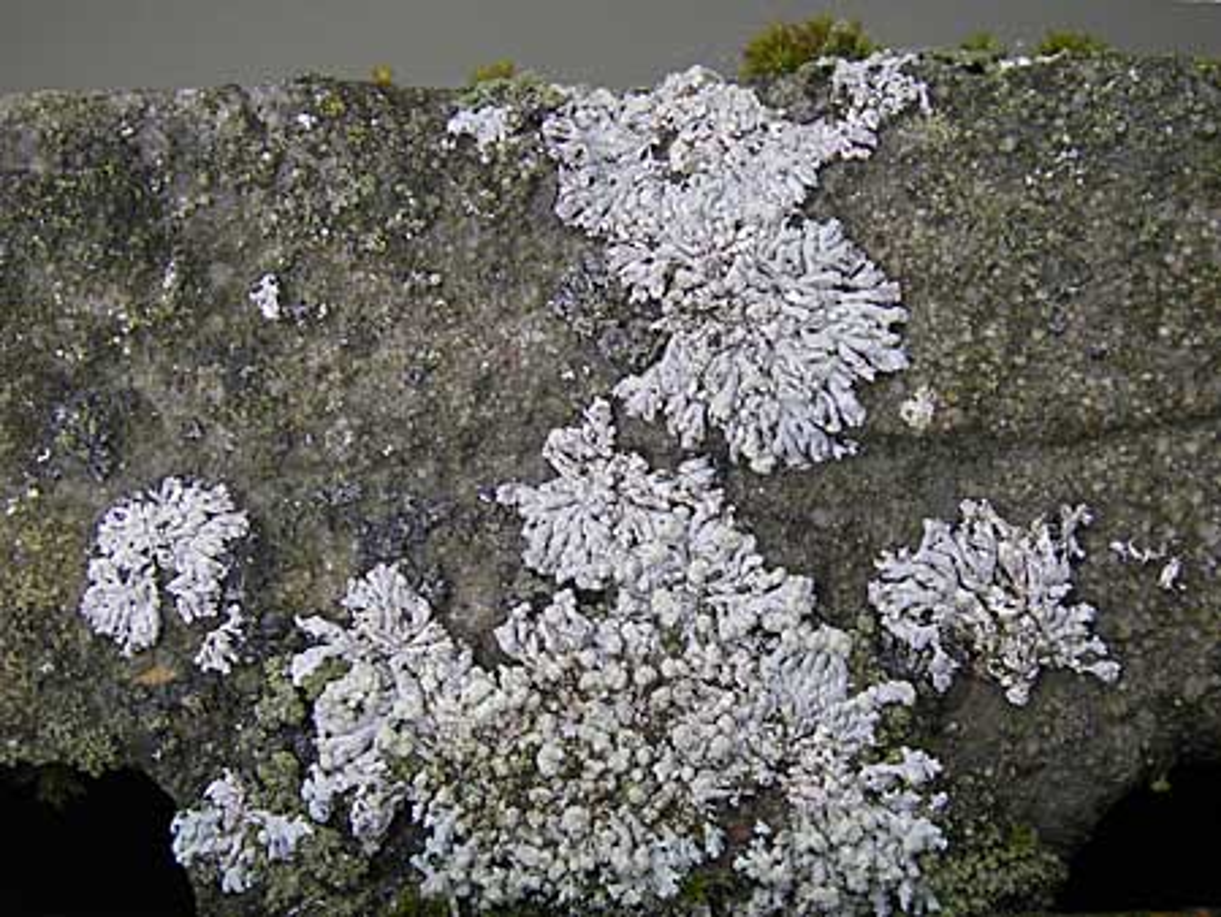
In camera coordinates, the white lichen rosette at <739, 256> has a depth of 8.6in.
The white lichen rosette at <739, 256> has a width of 1.0in.
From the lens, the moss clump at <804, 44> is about 9.3in away.
